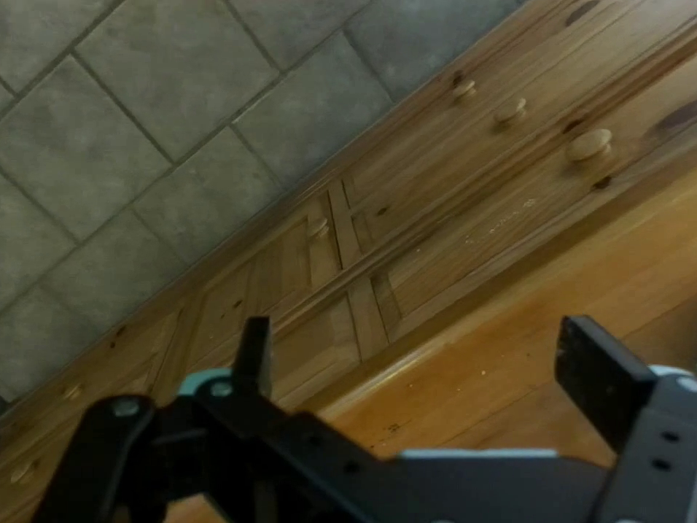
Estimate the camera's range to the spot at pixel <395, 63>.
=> ~113.5cm
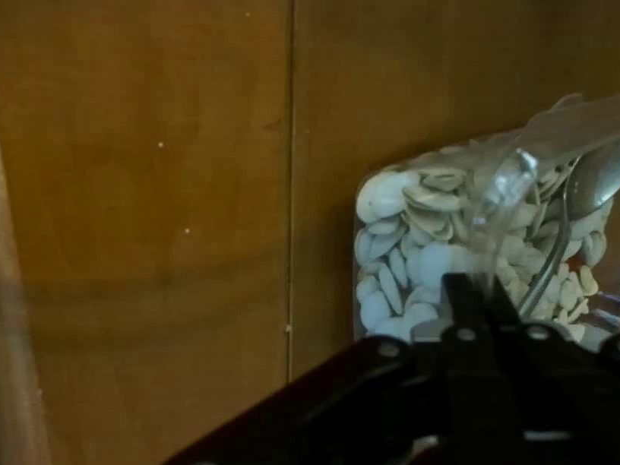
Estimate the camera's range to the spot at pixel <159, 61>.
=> ~15.7cm
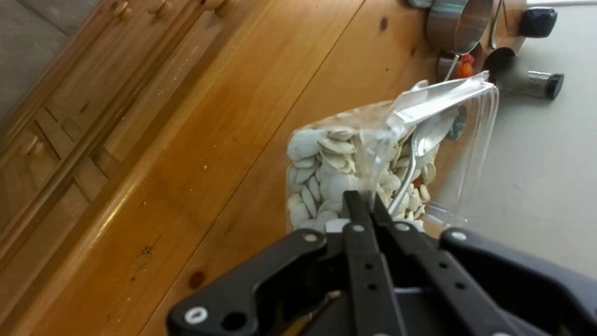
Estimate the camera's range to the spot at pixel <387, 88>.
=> ~44.7cm
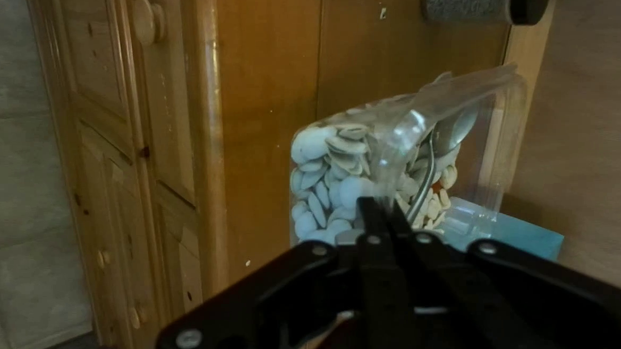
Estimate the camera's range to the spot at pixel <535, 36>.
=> ~45.3cm
